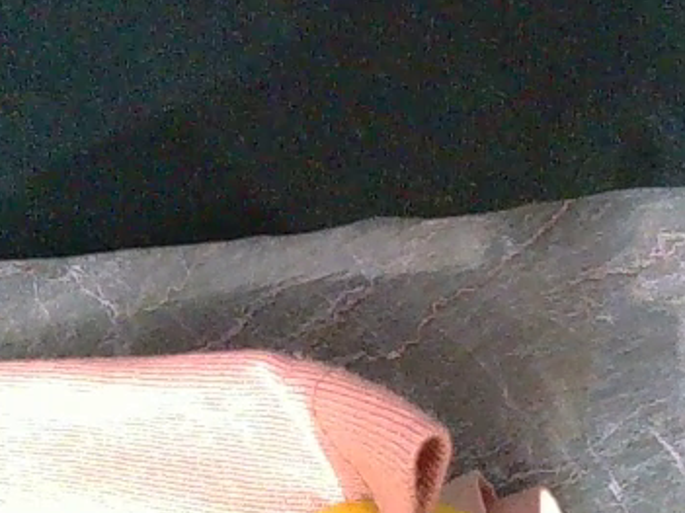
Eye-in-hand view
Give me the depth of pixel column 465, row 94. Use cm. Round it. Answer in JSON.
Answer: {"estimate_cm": 12}
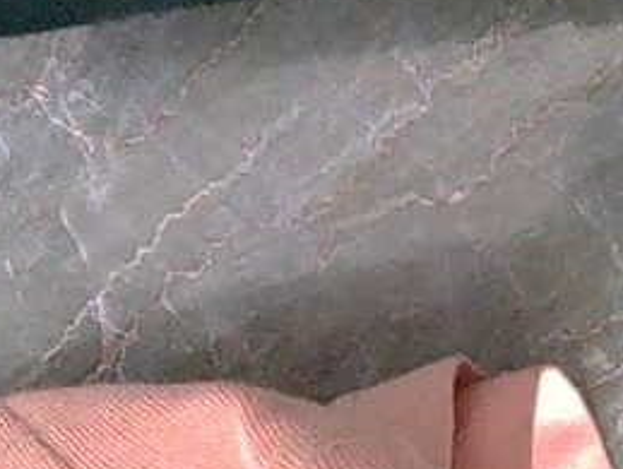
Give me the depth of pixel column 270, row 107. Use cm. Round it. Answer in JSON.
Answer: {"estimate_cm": 17}
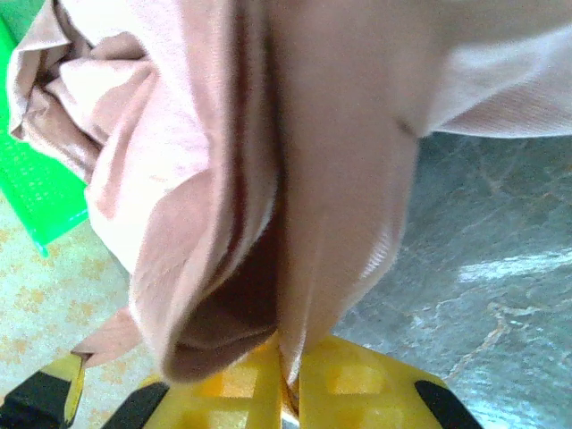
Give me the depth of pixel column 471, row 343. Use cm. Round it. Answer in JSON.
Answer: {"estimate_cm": 12}
